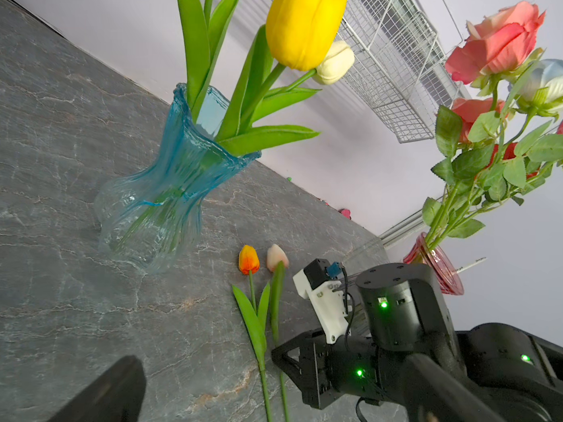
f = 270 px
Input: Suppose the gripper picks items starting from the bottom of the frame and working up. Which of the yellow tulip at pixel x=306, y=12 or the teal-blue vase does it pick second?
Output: the yellow tulip
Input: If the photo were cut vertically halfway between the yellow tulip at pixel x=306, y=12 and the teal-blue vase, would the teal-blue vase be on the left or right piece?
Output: left
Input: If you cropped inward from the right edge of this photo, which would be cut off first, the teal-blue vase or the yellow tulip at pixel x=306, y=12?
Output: the yellow tulip
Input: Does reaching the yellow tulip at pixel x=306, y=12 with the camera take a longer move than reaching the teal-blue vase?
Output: no
